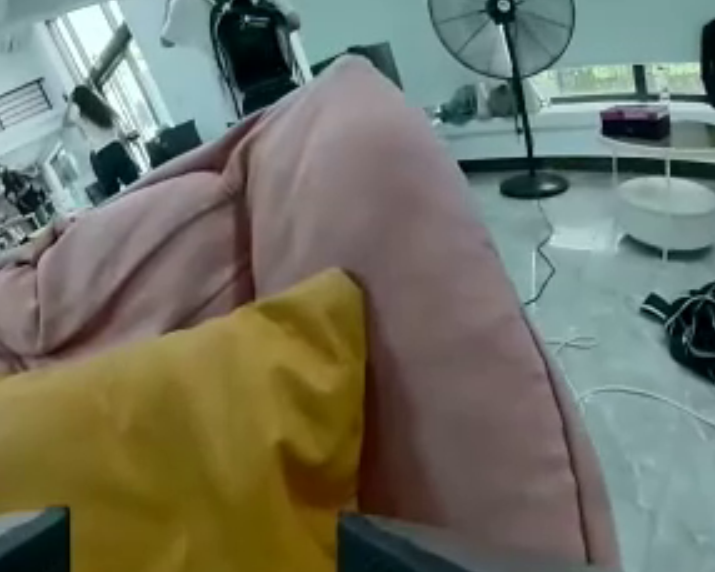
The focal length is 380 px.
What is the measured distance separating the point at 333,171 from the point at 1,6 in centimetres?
379.6

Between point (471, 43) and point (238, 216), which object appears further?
point (471, 43)

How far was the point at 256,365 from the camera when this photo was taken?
0.157 metres

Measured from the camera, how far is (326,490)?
150 millimetres

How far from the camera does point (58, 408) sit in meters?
0.144

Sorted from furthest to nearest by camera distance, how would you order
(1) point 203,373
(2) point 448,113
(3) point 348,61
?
1. (2) point 448,113
2. (3) point 348,61
3. (1) point 203,373

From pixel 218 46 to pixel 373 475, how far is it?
70.87 inches

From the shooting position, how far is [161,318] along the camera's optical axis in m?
0.245

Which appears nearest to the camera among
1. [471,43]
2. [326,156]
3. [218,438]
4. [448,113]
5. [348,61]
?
[218,438]

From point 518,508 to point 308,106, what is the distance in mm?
248

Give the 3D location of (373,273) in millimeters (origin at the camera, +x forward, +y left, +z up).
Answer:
(191, -8, 6)

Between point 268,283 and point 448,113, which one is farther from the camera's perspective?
point 448,113

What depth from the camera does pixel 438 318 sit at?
17.5 centimetres

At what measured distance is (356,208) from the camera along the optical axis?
204mm

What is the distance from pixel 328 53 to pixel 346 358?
12.430 ft

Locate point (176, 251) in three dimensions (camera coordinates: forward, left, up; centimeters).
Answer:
(25.2, 12.8, 2.8)

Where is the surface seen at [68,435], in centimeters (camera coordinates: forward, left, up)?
(13.3, 13.3, -7.3)

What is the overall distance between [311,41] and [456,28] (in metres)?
1.715

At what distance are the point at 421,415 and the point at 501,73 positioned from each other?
8.502 ft

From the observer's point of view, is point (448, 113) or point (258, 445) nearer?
point (258, 445)

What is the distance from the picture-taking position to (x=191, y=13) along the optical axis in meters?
1.455

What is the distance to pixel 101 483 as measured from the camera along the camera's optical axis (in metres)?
0.123

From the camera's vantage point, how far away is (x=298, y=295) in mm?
190
